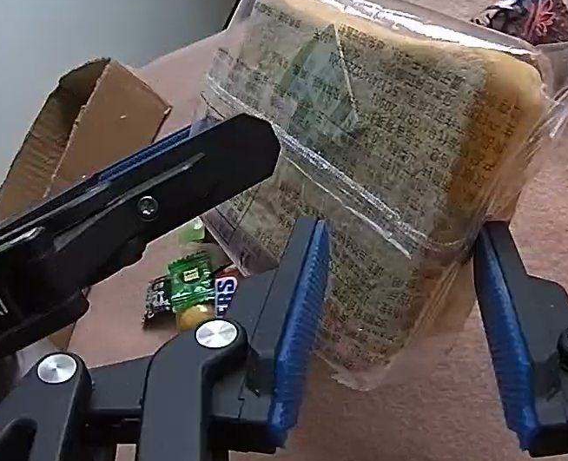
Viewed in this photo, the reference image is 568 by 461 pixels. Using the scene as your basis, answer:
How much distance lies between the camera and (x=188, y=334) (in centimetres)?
8.8

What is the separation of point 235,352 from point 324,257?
4.1 cm

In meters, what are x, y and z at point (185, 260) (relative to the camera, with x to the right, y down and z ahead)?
(-0.055, 0.018, 0.298)

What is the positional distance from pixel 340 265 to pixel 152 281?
0.689ft

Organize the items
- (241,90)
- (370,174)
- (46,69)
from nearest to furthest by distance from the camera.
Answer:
(370,174) → (241,90) → (46,69)

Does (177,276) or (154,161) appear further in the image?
(177,276)

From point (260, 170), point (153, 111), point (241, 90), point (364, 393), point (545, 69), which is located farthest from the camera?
point (153, 111)

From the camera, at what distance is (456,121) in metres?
0.101

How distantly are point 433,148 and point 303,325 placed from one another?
44 mm

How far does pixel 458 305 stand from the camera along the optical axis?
129 millimetres

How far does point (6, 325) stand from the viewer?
10.0 centimetres

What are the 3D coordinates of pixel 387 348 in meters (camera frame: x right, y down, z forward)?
(0.024, 0.029, 0.126)

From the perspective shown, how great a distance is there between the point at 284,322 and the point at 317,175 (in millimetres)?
53

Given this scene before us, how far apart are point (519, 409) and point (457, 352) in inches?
4.12

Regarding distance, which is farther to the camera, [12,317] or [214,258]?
[214,258]

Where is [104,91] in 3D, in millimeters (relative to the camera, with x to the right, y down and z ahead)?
(-138, -96, 378)

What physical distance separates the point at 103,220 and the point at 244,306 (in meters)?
0.039

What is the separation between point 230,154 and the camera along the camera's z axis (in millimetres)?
137

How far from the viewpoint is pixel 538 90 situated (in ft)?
0.309

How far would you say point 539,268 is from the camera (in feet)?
0.533

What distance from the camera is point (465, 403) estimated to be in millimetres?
164

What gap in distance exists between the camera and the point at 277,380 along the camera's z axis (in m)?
0.082

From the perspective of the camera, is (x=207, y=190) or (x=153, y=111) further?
(x=153, y=111)
